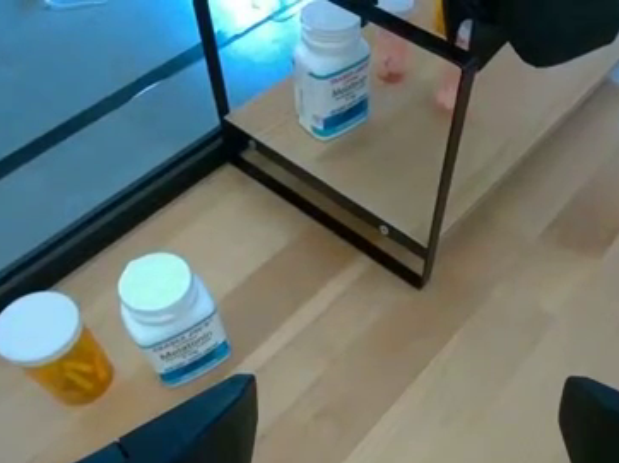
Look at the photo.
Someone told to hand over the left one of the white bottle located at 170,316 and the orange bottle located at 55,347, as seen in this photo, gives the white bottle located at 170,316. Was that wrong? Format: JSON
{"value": "yes"}
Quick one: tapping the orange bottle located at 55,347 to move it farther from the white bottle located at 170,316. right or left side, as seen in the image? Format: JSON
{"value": "right"}
